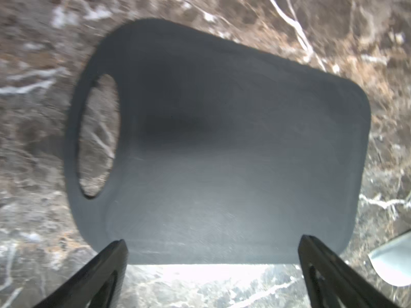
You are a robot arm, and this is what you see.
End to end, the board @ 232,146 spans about 32.3 cm.
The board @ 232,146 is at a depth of 17.6 cm.
